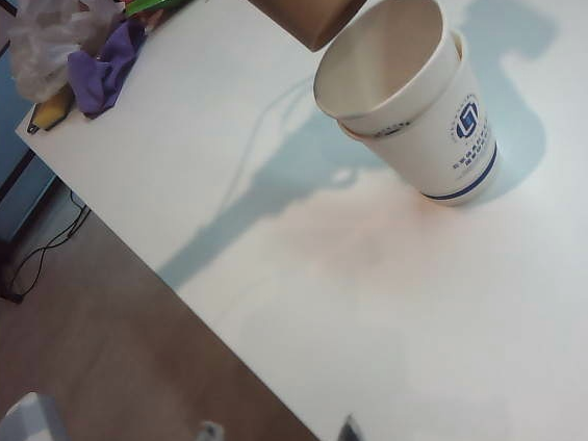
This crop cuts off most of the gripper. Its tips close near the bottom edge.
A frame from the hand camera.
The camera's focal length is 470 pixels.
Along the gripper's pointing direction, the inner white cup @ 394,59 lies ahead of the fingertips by 0.210 m.
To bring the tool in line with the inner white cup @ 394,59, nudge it right.
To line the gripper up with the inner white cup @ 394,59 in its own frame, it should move 0.041 m to the right and 0.032 m up.
